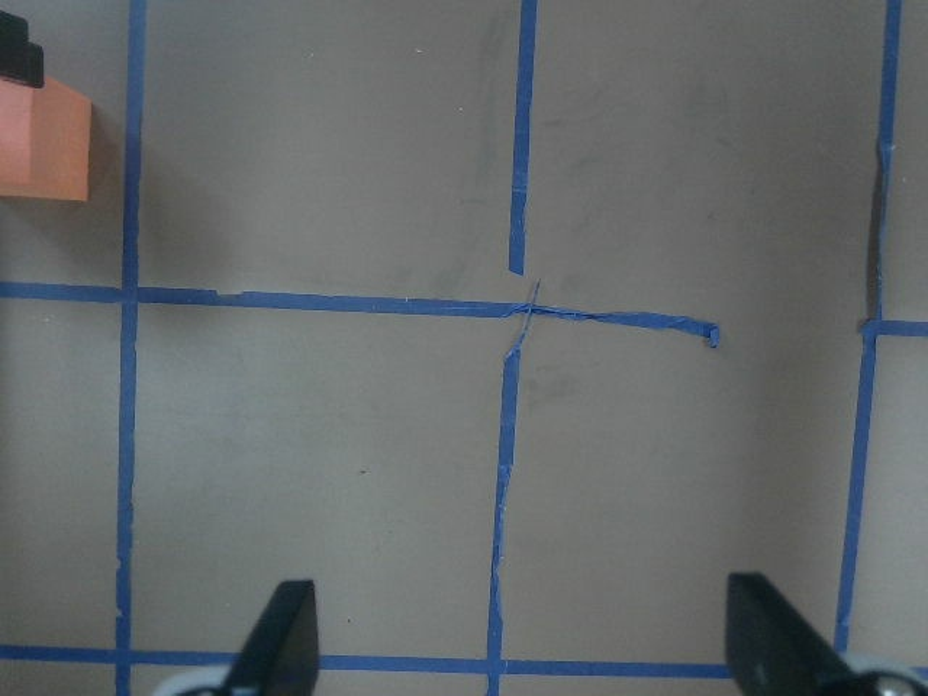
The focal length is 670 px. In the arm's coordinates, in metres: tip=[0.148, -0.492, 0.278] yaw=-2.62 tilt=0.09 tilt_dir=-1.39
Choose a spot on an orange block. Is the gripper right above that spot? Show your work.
Orange block: pixel (44, 122)
Spot straight below the gripper: (475, 430)
Gap right in the image ≈ -0.241 m
Gap up in the image ≈ 0.185 m
Image right, in the arm's axes = (cos(yaw), sin(yaw)) = (cos(-2.62), sin(-2.62)) = (-0.867, -0.498)
Image up, in the arm's axes = (-sin(yaw), cos(yaw)) = (0.498, -0.867)
Move = gap right × image right + gap up × image up = -0.241 × (-0.867, -0.498) + 0.185 × (0.498, -0.867) = (0.301, -0.040) m
Target = tip + move = (0.148, -0.492) + (0.301, -0.040) = (0.449, -0.532) m
Distance to move = √(0.301² + (-0.040)²) = 0.304 m
Lined up (within 0.02 m)? 0.304 ≥ 0.02, so no
